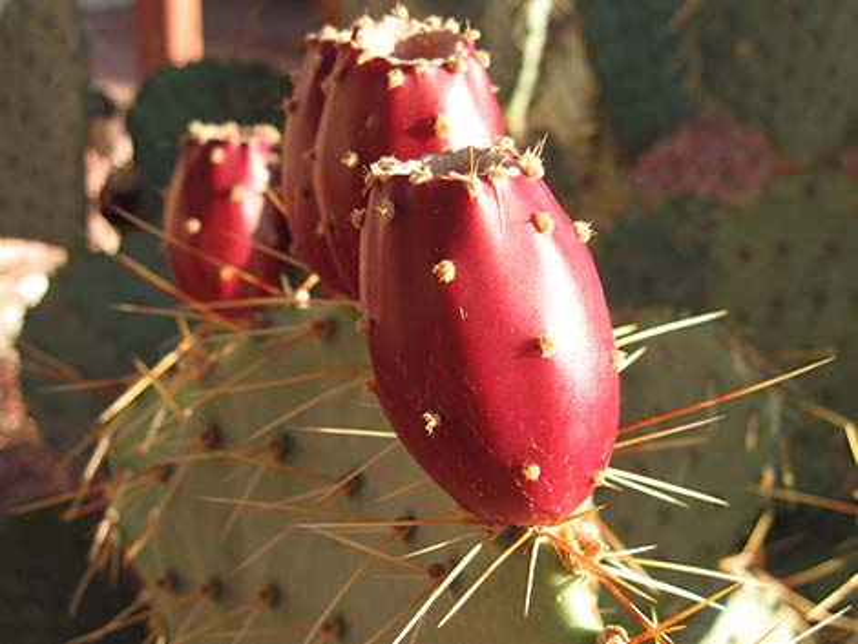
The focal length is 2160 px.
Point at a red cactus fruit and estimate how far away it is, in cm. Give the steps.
Location: (490, 331)
Opposite edges: (439, 155), (544, 524)
Size in the image = sqrt((544 - 439)^2 + (524 - 155)^2) = 384 px
Physical size ≈ 6.8 cm
Distance = focal length * physical size / size in the image = 2160 * 6.8 / 384 = 38.2 cm
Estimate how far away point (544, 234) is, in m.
0.381
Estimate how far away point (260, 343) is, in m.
0.482
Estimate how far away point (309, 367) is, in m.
0.469
